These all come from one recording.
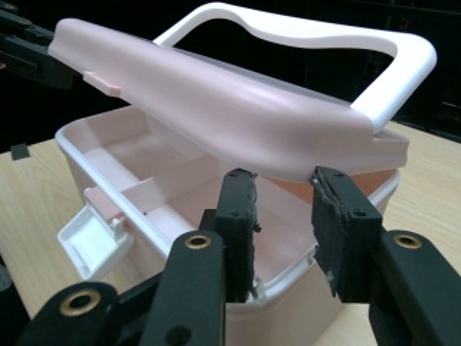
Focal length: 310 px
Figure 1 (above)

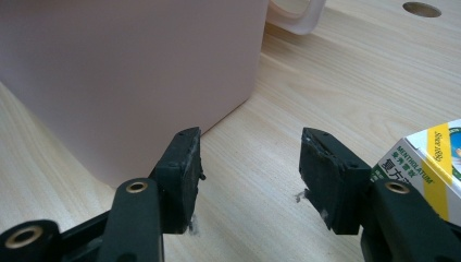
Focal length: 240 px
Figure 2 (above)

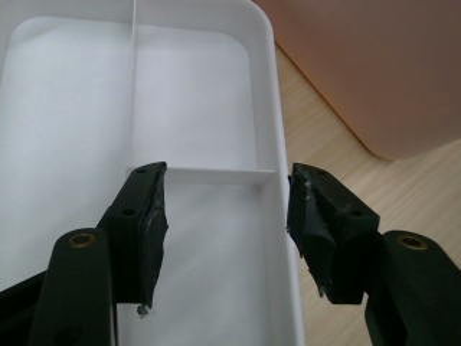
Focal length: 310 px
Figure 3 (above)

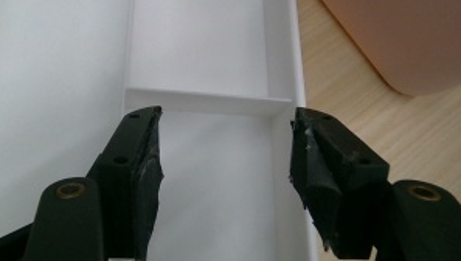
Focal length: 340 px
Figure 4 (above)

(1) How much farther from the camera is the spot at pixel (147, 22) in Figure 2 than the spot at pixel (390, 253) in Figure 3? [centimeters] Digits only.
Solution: 2.8
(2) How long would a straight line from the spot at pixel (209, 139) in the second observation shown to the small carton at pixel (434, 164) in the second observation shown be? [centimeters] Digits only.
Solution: 13.4
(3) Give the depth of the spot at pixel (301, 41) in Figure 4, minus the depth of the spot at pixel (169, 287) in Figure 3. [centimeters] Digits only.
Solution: 4.0
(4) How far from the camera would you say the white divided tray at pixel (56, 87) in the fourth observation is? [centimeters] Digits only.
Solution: 15.3
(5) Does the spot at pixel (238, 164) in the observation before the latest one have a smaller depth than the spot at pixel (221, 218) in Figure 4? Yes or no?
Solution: no
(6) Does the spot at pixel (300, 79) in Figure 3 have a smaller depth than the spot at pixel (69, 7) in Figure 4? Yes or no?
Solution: no
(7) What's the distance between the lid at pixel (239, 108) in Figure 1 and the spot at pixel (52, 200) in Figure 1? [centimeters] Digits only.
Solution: 36.0
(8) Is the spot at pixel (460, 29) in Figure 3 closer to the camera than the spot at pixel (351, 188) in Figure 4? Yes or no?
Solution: no
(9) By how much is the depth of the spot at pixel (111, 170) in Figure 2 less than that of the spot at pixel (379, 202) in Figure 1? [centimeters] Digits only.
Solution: 3.5
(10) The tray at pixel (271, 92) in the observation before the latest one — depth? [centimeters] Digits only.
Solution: 17.8
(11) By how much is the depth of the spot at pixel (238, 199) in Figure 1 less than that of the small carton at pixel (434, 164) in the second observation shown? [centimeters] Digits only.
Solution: 2.0
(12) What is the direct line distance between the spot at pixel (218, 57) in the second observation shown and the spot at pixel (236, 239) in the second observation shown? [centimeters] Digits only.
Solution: 11.1
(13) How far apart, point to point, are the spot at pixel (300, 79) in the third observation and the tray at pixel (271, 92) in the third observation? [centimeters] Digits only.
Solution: 4.7
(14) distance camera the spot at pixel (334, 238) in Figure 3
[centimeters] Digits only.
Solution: 8.0
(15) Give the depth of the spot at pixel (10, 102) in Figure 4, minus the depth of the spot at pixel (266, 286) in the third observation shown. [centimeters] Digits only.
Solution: -2.4
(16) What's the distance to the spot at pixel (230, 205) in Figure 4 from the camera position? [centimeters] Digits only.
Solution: 16.3
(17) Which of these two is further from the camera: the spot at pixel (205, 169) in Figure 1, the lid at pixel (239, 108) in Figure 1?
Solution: spot at pixel (205, 169) in Figure 1
